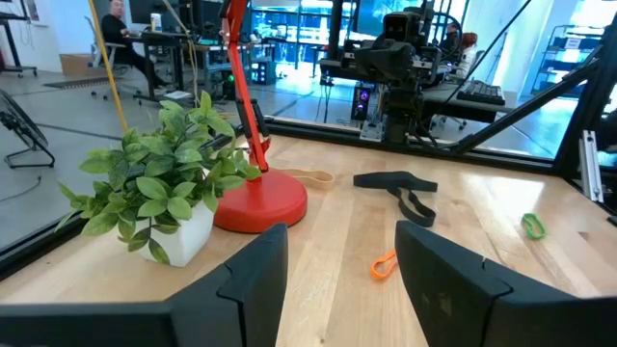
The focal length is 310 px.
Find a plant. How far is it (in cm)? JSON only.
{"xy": [159, 183], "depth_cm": 25.6}
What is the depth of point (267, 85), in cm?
513.0
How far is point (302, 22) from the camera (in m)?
4.500
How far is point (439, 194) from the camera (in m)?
0.542
